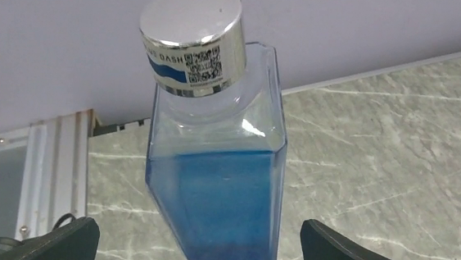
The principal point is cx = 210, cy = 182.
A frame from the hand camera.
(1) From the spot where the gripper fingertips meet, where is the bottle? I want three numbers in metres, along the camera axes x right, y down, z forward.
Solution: (0.008, -0.034, -0.021)
